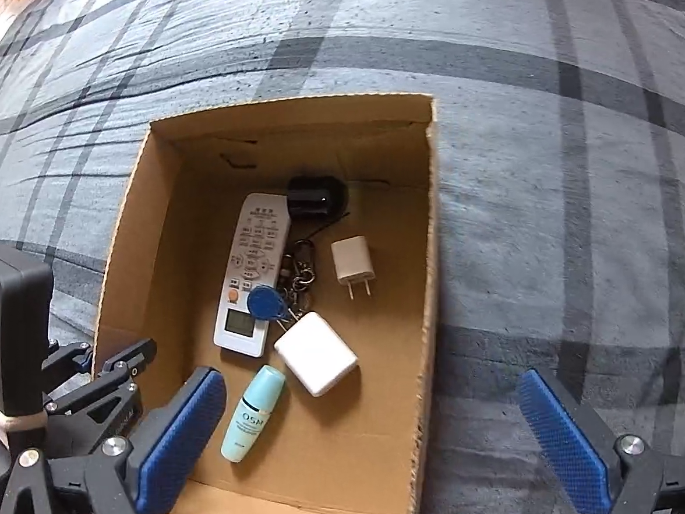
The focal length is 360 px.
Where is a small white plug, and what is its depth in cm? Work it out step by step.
Location: (353, 261)
Endpoints: (335, 272), (371, 263)
Size in pixels = sqrt((371 - 335)**2 + (272 - 263)**2) = 37 px
Real size ~ 2.8 cm
Depth = focal length * real size / size in pixels = 360 * 2.8 / 37 = 27.2 cm
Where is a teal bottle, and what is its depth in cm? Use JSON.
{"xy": [254, 415], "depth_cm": 24.4}
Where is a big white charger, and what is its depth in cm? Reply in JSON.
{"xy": [316, 354], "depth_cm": 24.8}
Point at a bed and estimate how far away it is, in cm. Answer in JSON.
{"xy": [557, 54], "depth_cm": 32.0}
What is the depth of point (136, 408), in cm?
15.8
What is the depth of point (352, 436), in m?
0.256
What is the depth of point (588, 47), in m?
0.319
